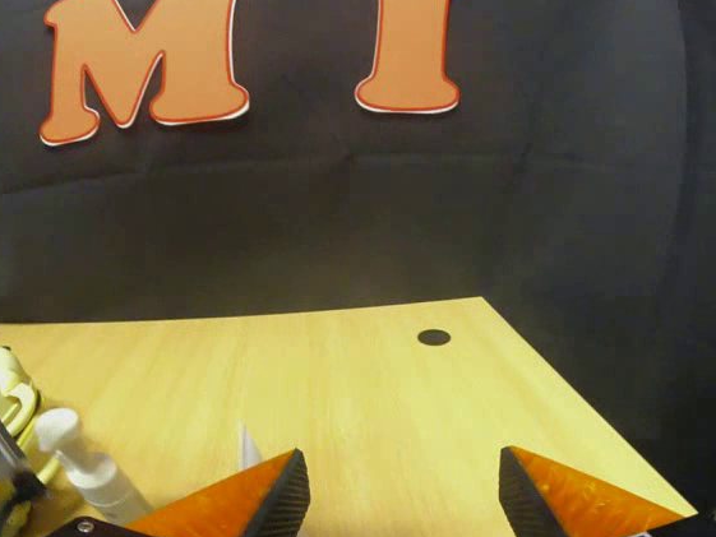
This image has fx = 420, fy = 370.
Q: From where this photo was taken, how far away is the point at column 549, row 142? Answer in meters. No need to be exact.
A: Approx. 0.63 m.
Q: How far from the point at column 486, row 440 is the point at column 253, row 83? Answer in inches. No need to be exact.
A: Approx. 23 in.
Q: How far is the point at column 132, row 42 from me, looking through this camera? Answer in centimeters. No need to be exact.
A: Approx. 44 cm.
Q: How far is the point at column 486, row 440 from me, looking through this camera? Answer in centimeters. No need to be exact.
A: Approx. 40 cm.
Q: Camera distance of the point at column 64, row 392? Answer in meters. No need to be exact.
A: Approx. 0.48 m.
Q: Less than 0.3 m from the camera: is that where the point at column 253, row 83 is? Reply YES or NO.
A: NO.
